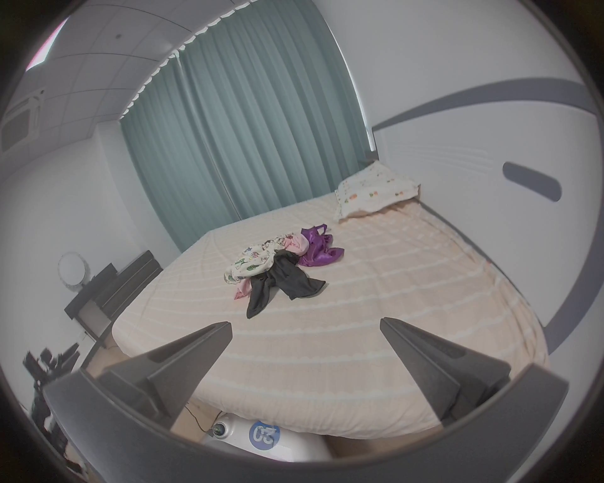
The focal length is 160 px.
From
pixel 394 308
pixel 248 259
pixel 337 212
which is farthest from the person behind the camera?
pixel 337 212

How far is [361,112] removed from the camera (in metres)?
1.260

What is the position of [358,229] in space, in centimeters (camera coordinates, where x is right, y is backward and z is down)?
(25.6, -70.5, -5.5)

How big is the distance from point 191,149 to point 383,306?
2.431 meters

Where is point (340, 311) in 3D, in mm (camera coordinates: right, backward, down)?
(100, -395, 180)

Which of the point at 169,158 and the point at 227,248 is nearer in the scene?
the point at 227,248

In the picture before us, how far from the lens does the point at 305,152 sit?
1546 mm

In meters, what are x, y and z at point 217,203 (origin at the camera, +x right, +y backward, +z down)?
(-1.124, -1.990, -0.512)

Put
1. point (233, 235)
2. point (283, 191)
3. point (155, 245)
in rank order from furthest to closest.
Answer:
1. point (155, 245)
2. point (283, 191)
3. point (233, 235)

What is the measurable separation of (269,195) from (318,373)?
1816 millimetres

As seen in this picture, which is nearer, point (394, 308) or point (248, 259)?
point (394, 308)

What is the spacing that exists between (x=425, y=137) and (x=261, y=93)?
161.3 centimetres

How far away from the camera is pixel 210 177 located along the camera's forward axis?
5.935ft

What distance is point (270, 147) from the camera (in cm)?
155.7

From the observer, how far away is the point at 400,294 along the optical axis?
36.8 centimetres

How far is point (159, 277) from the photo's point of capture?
109.1 centimetres

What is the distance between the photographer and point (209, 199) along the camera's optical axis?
197.6 centimetres

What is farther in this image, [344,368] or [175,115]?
[175,115]

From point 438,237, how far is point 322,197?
1026mm

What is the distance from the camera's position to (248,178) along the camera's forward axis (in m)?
1.769

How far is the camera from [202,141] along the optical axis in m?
1.577

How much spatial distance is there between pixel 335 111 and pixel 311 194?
0.894 metres

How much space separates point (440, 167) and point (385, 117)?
611mm
